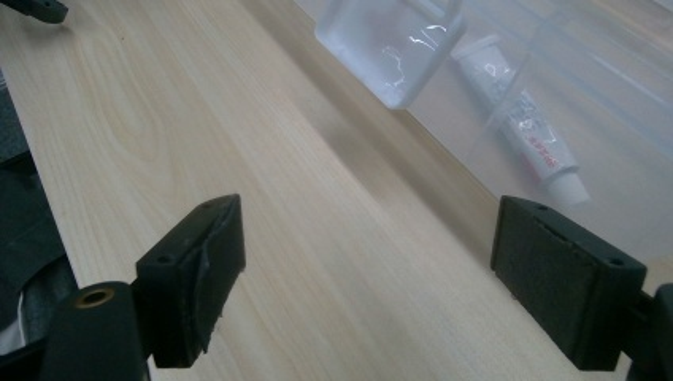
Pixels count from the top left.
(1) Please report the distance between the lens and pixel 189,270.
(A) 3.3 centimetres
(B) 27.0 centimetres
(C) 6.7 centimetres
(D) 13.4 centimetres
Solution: C
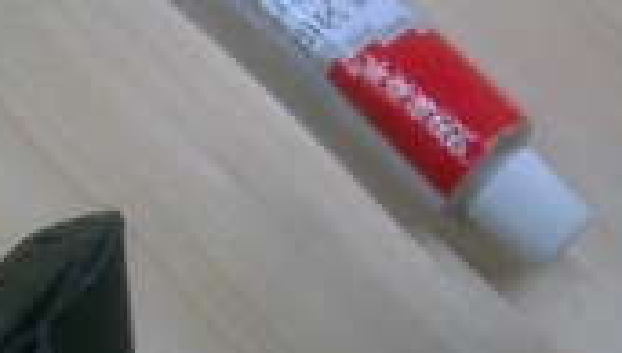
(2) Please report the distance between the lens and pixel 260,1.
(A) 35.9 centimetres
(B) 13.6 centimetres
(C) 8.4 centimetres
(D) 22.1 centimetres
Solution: B
